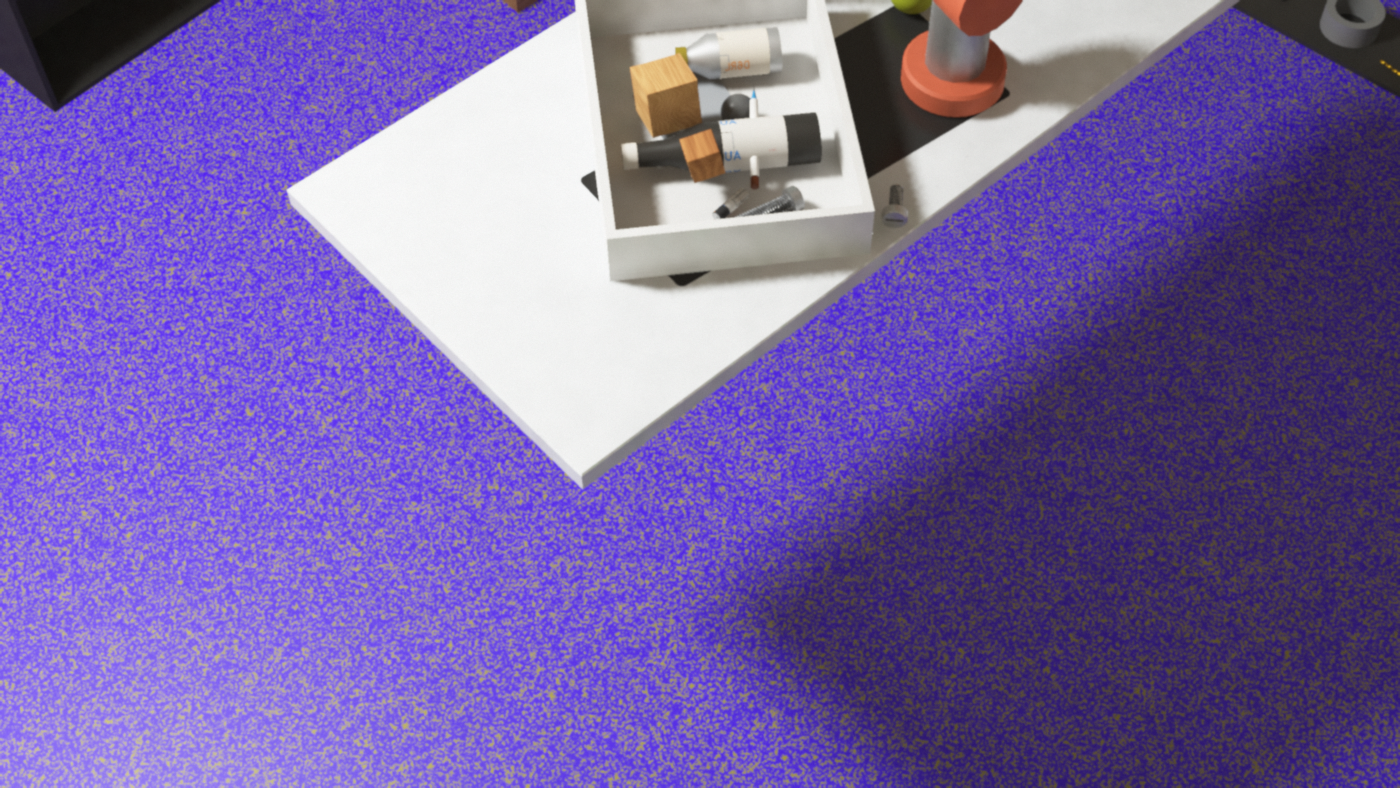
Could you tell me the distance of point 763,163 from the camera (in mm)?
2166

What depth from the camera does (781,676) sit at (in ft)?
9.04

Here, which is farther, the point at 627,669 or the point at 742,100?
the point at 627,669

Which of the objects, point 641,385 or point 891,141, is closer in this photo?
point 641,385

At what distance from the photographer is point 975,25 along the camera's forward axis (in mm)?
2128

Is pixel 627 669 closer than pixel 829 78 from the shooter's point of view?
No

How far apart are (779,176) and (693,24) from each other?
270 millimetres

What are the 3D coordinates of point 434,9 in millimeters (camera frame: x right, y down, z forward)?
(-512, -741, 3576)

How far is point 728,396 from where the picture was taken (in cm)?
304.7

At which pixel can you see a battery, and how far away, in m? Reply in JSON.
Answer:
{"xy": [730, 204], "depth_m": 2.148}

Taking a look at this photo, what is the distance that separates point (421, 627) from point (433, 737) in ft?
0.60

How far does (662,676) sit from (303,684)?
53.3cm

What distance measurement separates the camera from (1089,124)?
3387 millimetres

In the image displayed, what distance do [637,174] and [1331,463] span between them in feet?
4.52

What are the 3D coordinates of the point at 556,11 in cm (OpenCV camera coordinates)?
(-27.6, -73.6, 357.0)

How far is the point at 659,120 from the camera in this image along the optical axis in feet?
7.07

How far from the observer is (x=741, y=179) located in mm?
2188

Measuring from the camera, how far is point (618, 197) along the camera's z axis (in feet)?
7.13
